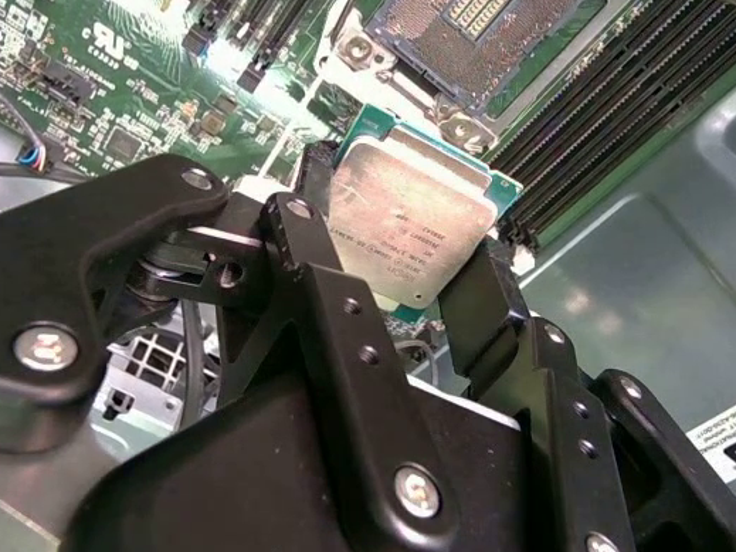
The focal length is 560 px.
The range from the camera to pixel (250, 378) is 0.104 meters.
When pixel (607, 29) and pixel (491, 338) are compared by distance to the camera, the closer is pixel (491, 338).
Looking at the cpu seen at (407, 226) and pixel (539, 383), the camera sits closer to pixel (539, 383).
